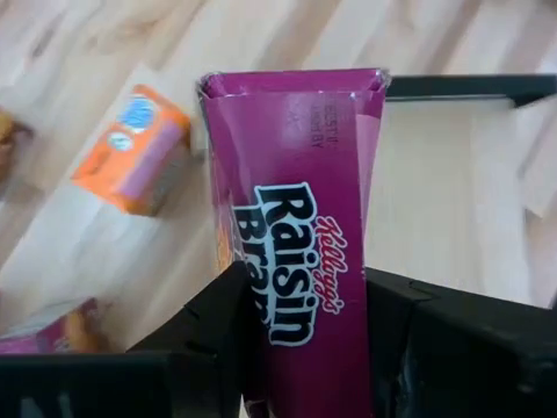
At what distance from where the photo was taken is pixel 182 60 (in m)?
0.355

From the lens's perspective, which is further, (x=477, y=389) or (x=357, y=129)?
(x=357, y=129)

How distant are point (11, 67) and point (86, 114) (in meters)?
0.078

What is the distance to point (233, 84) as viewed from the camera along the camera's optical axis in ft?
0.235

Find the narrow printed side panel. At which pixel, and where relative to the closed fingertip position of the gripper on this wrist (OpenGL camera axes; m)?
(298,295), offset (0.002, 0.004, 0.039)

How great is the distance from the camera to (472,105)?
246 mm

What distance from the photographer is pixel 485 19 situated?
0.428m

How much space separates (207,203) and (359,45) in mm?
225

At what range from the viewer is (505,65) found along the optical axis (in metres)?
0.430

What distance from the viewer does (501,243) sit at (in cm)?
24.5

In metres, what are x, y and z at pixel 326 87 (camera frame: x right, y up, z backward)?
(0.009, 0.022, -0.071)

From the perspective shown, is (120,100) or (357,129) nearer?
(357,129)

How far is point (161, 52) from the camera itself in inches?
13.81

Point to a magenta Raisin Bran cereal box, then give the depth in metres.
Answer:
[306, 233], 0.070 metres

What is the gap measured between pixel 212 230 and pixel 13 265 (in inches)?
7.06

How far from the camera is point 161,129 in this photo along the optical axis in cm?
22.6

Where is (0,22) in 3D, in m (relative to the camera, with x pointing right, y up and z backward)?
(-0.253, 0.170, -0.320)

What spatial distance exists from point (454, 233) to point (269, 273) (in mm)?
200

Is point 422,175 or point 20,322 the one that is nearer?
point 422,175
